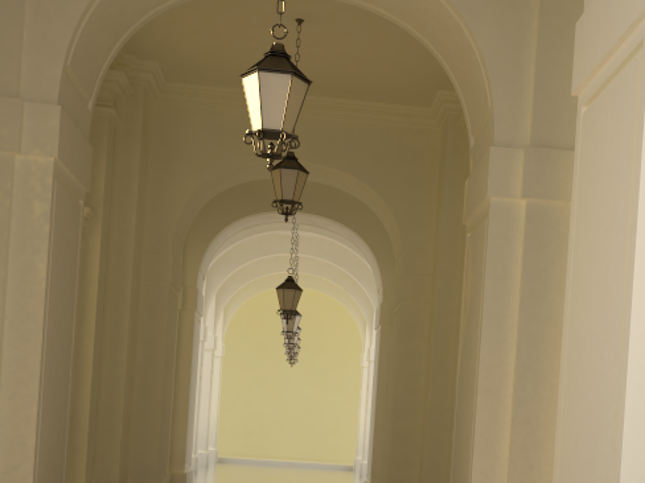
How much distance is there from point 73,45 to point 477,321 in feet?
13.4

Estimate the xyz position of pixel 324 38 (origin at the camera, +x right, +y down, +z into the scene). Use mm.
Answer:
(54, -2608, 15865)

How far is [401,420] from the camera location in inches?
710

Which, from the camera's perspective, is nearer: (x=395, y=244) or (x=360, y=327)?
(x=395, y=244)

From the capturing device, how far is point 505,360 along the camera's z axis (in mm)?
9710

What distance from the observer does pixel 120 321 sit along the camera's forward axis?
677 inches

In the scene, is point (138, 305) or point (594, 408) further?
point (138, 305)

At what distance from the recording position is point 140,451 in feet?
58.6

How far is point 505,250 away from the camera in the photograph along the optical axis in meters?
9.86

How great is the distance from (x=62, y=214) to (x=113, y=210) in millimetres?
7021

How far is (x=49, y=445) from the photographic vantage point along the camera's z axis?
10.1 metres

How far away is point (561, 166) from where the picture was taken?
387 inches

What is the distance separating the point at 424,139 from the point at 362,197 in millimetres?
1591

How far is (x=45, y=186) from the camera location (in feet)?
32.3

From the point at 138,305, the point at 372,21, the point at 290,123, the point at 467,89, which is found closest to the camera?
the point at 290,123

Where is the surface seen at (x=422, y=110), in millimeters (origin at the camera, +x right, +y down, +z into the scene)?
(1577, -2021, 18590)

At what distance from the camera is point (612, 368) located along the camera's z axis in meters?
5.48

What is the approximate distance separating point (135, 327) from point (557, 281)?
9.52 metres

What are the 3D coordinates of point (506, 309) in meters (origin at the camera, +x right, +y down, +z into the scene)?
(1.56, 0.57, 9.78)

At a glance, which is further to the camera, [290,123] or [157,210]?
[157,210]

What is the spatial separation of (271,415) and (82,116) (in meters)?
34.3

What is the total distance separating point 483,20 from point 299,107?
2508 mm

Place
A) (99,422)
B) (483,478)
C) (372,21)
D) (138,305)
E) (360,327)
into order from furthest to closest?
(360,327), (138,305), (99,422), (372,21), (483,478)
